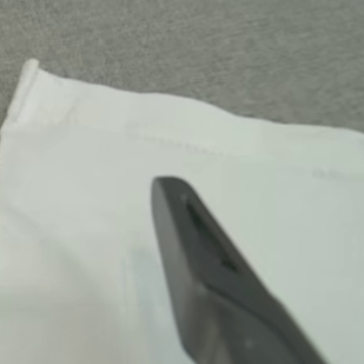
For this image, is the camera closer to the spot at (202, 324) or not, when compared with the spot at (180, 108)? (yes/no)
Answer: yes
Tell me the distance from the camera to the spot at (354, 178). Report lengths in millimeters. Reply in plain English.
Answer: The camera sees the spot at (354, 178) at a depth of 166 millimeters.
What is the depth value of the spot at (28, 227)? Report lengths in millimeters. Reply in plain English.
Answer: From where the picture was taken, the spot at (28, 227) is about 135 millimeters away.
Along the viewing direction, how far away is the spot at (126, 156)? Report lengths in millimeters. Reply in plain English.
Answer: The estimated depth of the spot at (126, 156) from the camera is 154 millimeters.
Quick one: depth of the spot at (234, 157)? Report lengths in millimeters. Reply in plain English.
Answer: The spot at (234, 157) sits 162 millimeters from the camera.
